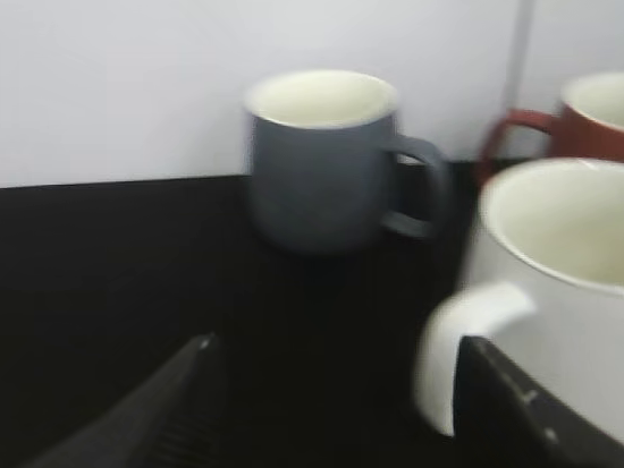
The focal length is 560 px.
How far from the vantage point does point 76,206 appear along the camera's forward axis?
36.3 cm

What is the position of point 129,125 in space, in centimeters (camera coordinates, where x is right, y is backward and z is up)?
(-12.0, -37.3, 7.2)

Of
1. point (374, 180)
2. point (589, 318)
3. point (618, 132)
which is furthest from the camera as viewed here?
point (374, 180)

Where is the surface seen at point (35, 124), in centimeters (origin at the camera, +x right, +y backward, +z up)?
(-18.0, -37.0, 7.2)

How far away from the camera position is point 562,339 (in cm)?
18.8

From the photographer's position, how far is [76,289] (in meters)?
0.295

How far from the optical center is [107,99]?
363 mm

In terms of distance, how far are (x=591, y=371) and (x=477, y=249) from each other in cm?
5.5

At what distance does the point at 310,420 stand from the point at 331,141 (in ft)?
0.424

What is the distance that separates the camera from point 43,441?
22.1cm

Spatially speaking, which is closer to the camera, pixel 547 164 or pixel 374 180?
pixel 547 164

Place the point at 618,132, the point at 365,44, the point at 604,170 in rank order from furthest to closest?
the point at 365,44 > the point at 618,132 > the point at 604,170

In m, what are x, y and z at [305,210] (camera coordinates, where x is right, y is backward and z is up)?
(-0.003, -0.288, 0.012)

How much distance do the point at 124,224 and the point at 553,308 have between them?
252 millimetres

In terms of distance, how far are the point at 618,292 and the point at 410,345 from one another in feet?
0.323

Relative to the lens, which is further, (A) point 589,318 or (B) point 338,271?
(B) point 338,271

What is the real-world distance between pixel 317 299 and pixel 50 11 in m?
0.233

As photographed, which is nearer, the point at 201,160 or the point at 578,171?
the point at 578,171

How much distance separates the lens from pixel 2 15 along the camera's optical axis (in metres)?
0.333

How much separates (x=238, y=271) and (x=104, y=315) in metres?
0.069

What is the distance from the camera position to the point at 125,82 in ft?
1.172

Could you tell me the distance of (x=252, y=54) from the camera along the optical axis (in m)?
0.350

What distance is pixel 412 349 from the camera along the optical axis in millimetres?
248
